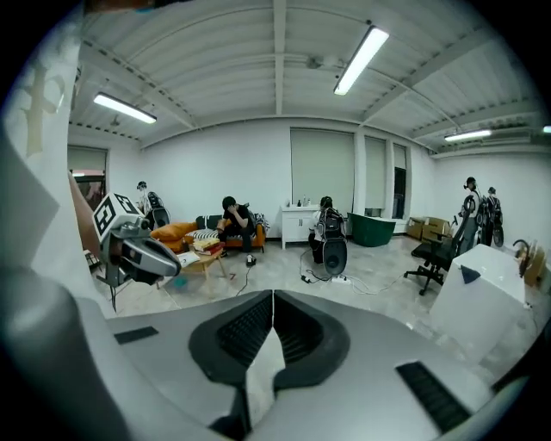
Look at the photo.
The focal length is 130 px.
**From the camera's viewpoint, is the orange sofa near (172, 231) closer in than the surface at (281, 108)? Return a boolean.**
true

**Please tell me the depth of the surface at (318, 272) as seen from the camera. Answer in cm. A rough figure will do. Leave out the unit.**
164

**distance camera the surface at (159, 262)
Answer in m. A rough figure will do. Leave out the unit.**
0.17

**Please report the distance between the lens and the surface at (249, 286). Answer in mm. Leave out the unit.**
1429

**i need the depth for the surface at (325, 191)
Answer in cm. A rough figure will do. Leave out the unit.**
276

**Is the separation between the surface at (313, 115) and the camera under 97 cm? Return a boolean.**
false

